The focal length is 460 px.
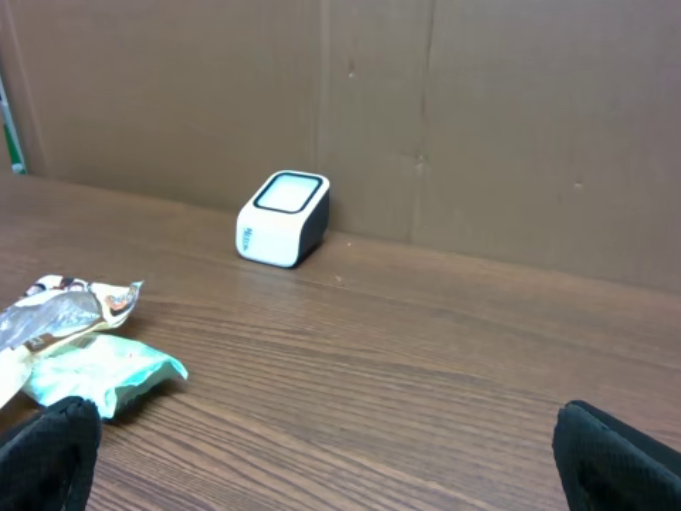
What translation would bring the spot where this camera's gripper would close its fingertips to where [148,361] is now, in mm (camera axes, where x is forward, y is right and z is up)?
(251, -144, -46)

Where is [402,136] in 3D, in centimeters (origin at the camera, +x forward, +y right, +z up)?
(60.1, 8.0, 15.5)

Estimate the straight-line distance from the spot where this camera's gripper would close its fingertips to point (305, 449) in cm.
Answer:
24.6

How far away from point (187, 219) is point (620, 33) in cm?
60.1

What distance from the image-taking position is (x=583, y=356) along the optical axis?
42.5 cm

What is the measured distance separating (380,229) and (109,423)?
17.02 inches

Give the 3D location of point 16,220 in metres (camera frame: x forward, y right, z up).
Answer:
(0.687, -0.491, 0.053)

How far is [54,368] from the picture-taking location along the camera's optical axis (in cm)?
33.4

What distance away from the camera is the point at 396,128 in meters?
0.60

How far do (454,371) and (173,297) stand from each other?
0.990 ft

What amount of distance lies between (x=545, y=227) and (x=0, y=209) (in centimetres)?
81.8

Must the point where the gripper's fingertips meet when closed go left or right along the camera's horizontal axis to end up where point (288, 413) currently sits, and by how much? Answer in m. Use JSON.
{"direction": "left", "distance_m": 0.038}

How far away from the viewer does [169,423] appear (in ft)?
1.10

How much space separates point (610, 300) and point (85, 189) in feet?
2.81

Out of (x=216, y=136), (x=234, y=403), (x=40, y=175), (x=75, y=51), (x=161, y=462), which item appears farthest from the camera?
(x=40, y=175)

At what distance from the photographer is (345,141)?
63.5 centimetres

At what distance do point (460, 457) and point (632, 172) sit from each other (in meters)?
0.39

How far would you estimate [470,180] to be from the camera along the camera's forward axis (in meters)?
0.59

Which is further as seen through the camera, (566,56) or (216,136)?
(216,136)

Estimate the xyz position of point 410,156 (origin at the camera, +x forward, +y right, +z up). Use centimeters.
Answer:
(60.6, 9.2, 13.0)

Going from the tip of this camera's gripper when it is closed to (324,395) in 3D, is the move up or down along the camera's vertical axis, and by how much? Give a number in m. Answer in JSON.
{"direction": "down", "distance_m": 0.078}

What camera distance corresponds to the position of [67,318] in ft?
1.28

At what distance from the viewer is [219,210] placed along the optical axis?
756 millimetres

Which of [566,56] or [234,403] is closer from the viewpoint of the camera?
[234,403]

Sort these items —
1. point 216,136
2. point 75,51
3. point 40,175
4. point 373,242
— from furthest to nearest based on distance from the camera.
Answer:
1. point 40,175
2. point 75,51
3. point 216,136
4. point 373,242

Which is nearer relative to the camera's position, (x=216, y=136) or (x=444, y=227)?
(x=444, y=227)

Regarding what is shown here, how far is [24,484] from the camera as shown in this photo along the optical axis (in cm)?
7.5
